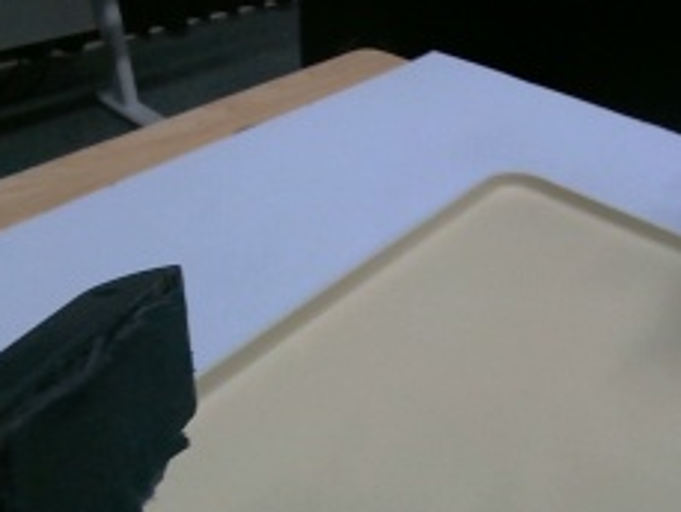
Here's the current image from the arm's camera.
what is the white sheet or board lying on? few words a light wooden tabletop
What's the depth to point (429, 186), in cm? 49.0 cm
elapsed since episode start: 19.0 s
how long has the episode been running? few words 19.0 s
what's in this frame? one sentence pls A close view of a cream, round-cornered tray on a white surface at a wooden table edge, with a dark, rough-edged gripper finger at lower left.
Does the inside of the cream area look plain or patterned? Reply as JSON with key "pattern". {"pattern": "plain"}
